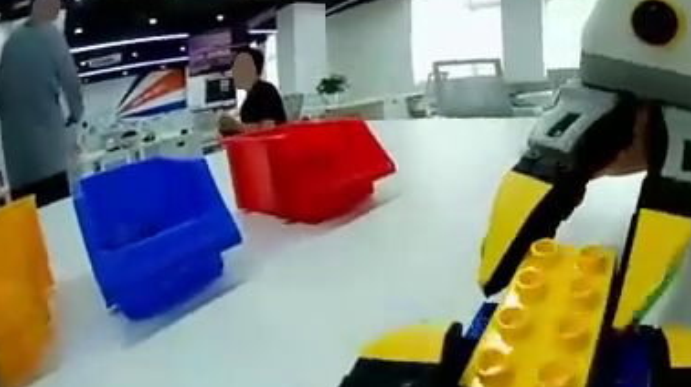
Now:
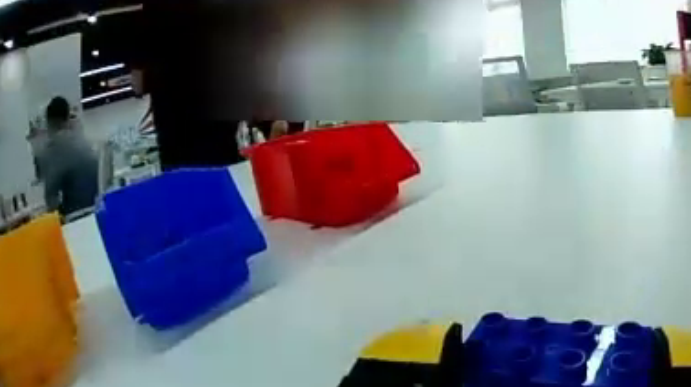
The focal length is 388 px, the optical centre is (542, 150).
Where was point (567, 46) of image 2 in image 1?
[546, 51]
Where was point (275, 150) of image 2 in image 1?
[251, 143]
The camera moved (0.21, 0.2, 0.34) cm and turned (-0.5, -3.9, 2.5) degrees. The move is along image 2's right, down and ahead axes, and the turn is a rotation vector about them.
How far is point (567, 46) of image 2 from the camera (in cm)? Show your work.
Same point in image 1: (546, 51)
Lens distortion: small
With the camera's turn undone = (546, 51) rotated by (0.5, 3.9, -2.5) degrees = (568, 46)
Disparity in x = 568 - 567 = 1 px, too small to triangulate
Depth by eye ≈ 450.8 cm
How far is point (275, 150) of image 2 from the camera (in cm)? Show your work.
Same point in image 1: (251, 143)
Lens distortion: too large to triangulate
Depth by eye ≈ 31.0 cm
